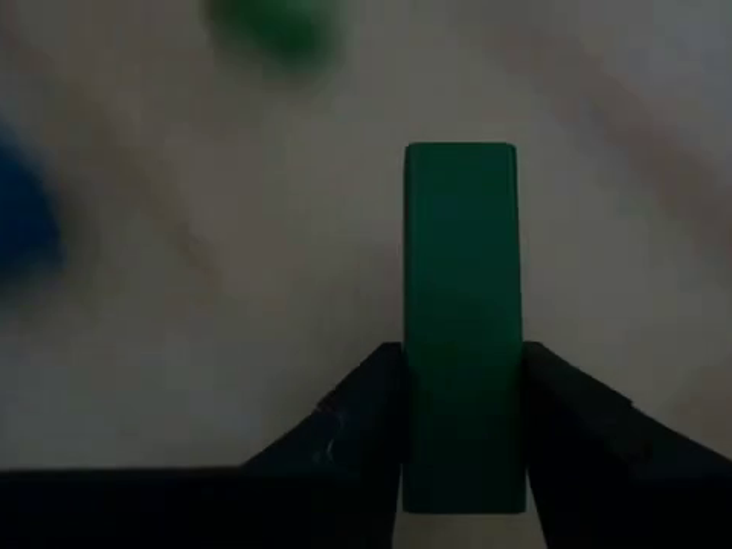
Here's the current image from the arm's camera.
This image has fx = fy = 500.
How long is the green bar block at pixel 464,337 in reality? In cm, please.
6.8 centimetres
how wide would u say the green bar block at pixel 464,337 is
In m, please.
0.021 metres
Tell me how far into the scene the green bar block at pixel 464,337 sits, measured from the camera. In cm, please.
9.1 centimetres
